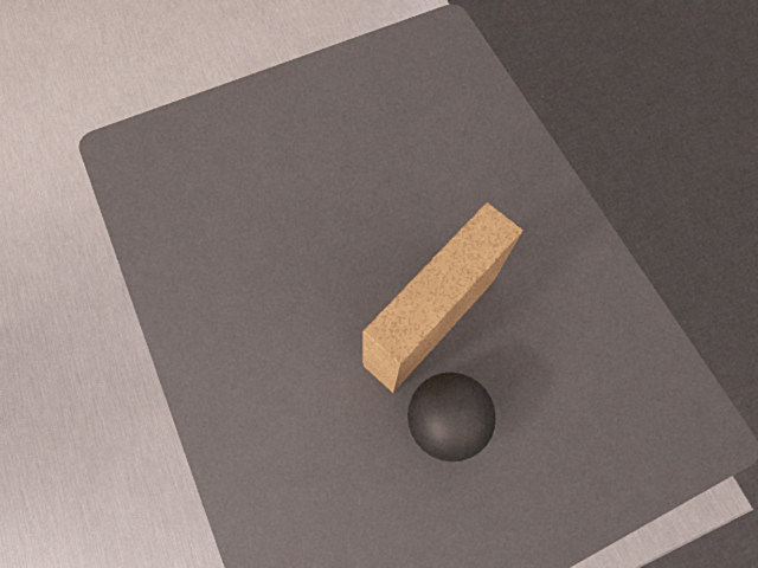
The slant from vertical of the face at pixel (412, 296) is 90 deg.
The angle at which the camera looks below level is 69 deg.
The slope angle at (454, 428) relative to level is 24 deg.
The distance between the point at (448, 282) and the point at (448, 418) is 0.096 m.
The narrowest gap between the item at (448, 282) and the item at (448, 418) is 0.014 m.
